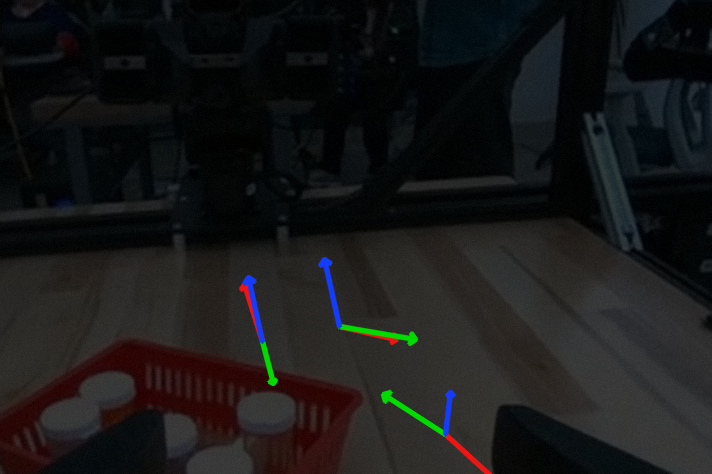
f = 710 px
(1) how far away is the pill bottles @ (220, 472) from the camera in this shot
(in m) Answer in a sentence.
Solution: Judging by eye, the pill bottles @ (220, 472) are 0.284 m from the camera.
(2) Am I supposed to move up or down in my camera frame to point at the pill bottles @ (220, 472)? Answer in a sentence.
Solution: In the camera picture, the jaws need to travel toward the pill bottles @ (220, 472) by going down.
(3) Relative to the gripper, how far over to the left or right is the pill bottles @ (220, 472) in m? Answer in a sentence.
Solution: Centering the tool tip on the pill bottles @ (220, 472) calls for a sideways translation of 0.031 m to the left.
